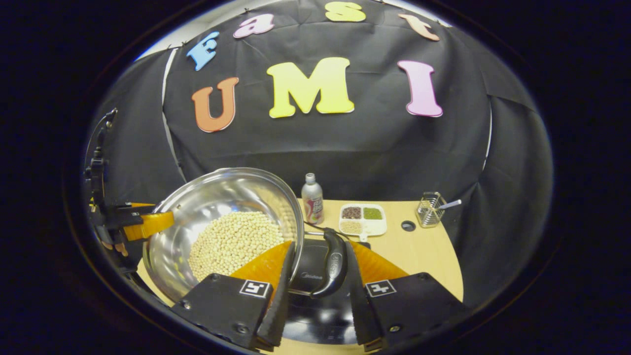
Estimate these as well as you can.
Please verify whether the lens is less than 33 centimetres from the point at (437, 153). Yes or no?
no
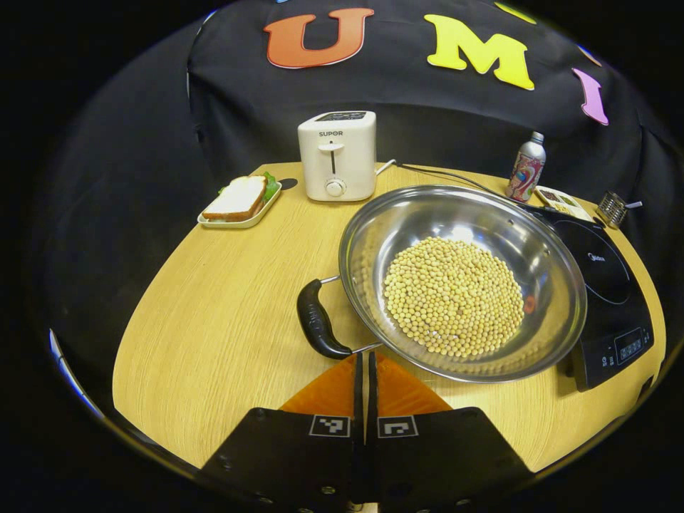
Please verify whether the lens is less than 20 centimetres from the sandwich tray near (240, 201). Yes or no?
no
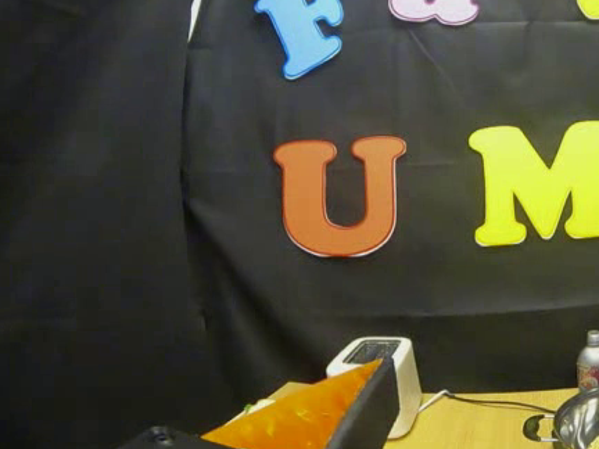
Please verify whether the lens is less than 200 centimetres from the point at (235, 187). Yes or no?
yes
